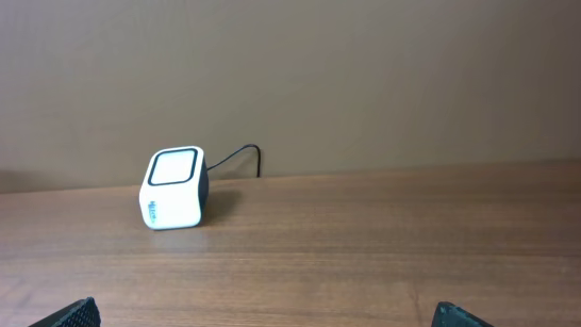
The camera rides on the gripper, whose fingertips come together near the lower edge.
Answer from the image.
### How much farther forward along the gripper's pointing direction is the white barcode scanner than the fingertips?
37.8 cm

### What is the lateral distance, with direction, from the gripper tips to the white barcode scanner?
13.1 cm to the left

